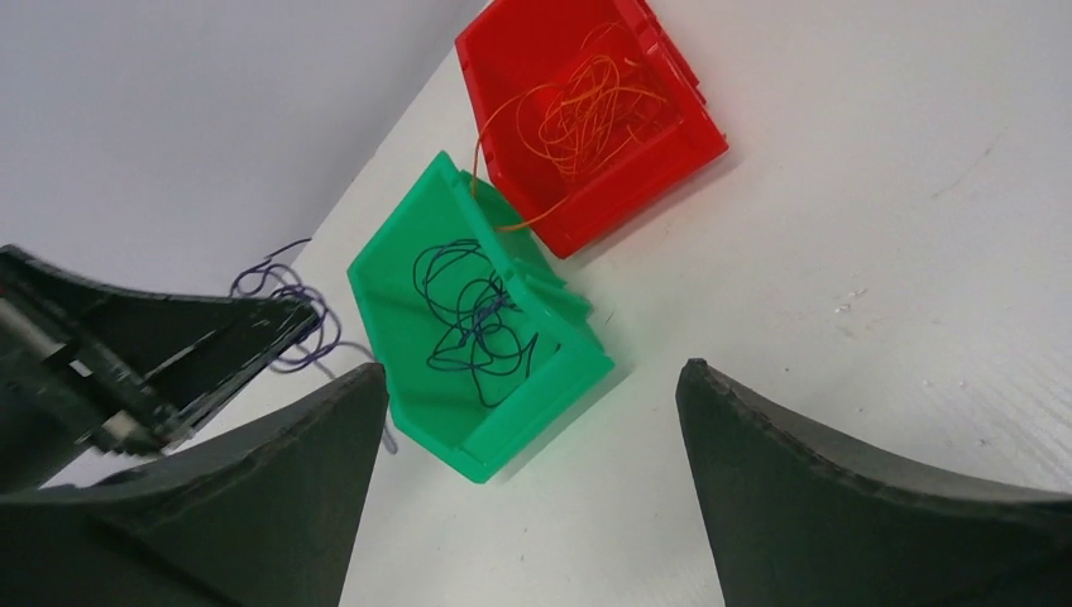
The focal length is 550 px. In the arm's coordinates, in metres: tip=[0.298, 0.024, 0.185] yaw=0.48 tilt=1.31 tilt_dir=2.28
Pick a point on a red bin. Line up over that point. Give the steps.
Red bin: pixel (530, 38)
Going straight down, the gripper lands at: (755, 431)
Gap right in the picture: about -0.106 m
Gap up in the picture: about 0.286 m
Picture right, in the arm's axes = (cos(yaw), sin(yaw)) = (cos(0.48), sin(0.48)) = (0.887, 0.462)
Picture up, in the arm's axes = (-sin(yaw), cos(yaw)) = (-0.462, 0.887)
Move = gap right * picture right + gap up * picture up = -0.106 * (0.887, 0.462) + 0.286 * (-0.462, 0.887) = (-0.226, 0.205) m
Target = tip + move = (0.298, 0.024) + (-0.226, 0.205) = (0.072, 0.229) m
Distance to move = sqrt((-0.226)^2 + 0.205^2) = 0.305 m
Lined up before the move (within 0.02 m)? 0.305 >= 0.02, so no
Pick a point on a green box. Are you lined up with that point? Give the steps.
Green box: pixel (474, 435)
Going straight down, the gripper lands at: (755, 431)
Gap right in the picture: about -0.151 m
Gap up in the picture: about 0.005 m
Picture right, in the arm's axes = (cos(yaw), sin(yaw)) = (cos(0.48), sin(0.48)) = (0.887, 0.462)
Picture up, in the arm's axes = (-sin(yaw), cos(yaw)) = (-0.462, 0.887)
Move = gap right * picture right + gap up * picture up = -0.151 * (0.887, 0.462) + 0.005 * (-0.462, 0.887) = (-0.136, -0.065) m
Target = tip + move = (0.298, 0.024) + (-0.136, -0.065) = (0.162, -0.041) m
Distance to move = sqrt((-0.136)^2 + (-0.065)^2) = 0.151 m
Lined up (within 0.02 m)? 0.151 >= 0.02, so no
